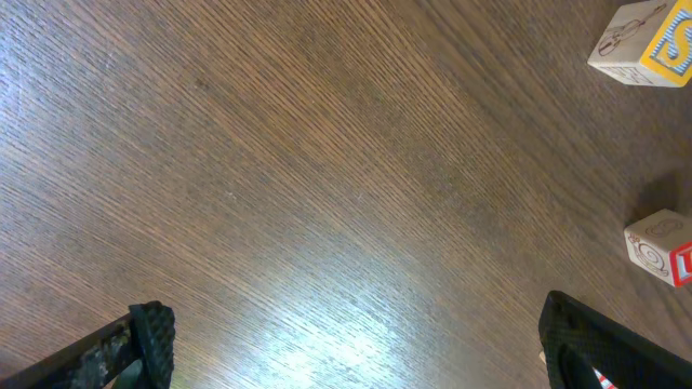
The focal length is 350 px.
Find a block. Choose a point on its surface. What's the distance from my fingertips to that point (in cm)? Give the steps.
Where the fingertips would meet: at (343, 319), depth ~ 9.5 cm
Block: at (660, 236), depth ~ 21.1 cm
Ahead = object depth - fingertip depth = 21.1 - 9.5 = 11.6 cm
Right of the fingertips ~ 19.1 cm
Down from the fingertips ~ -0.9 cm
Distance = sqrt(ahead**2 + right**2 + down**2) = sqrt(11.6**2 + 19.1**2 + (-0.9)**2) = 22.4 cm
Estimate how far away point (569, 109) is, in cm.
19.4
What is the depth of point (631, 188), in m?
0.218
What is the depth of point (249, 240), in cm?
19.8
